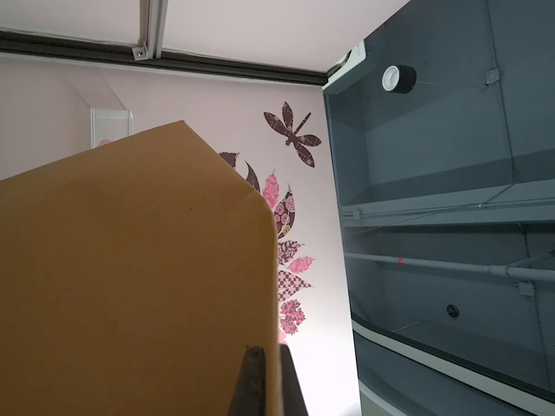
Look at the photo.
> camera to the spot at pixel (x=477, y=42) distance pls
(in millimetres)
2350 millimetres or so.
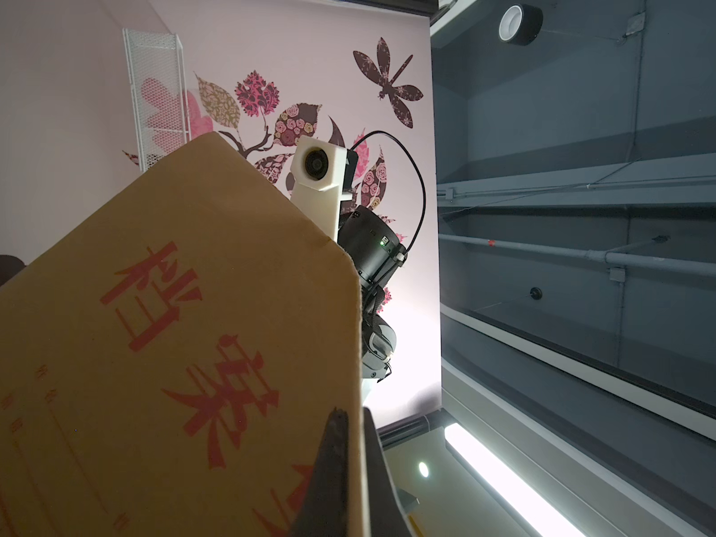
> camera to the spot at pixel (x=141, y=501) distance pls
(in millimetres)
97 millimetres or so.
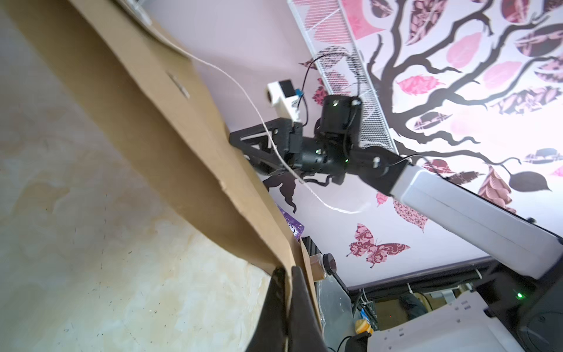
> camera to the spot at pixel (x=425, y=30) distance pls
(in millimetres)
376 millimetres or so.
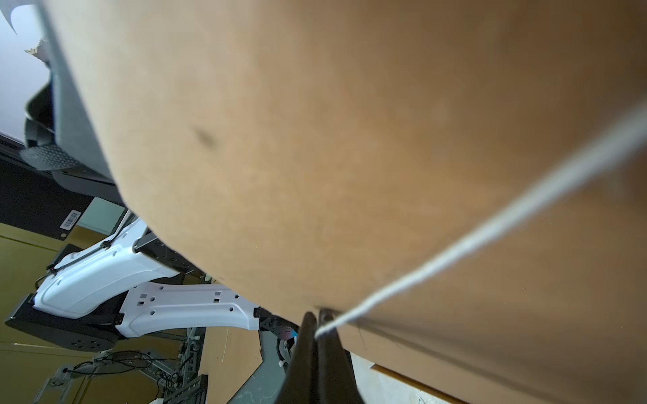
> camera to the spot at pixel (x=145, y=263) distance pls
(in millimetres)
214 millimetres or so.
